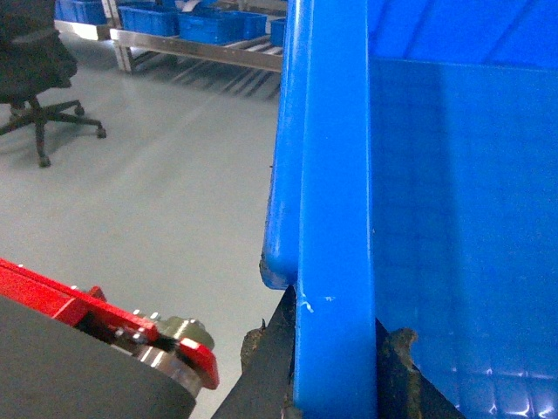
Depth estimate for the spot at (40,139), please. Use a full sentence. The spot at (40,139) has a depth from the camera of 1.535 metres.
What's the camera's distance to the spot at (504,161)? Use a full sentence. The photo places the spot at (504,161) at a depth of 0.253 metres.
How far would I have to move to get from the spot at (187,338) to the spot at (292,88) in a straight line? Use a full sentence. The spot at (292,88) lies at a distance from the spot at (187,338) of about 0.363 metres.
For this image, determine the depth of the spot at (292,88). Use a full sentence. In camera coordinates, the spot at (292,88) has a depth of 0.085 metres.
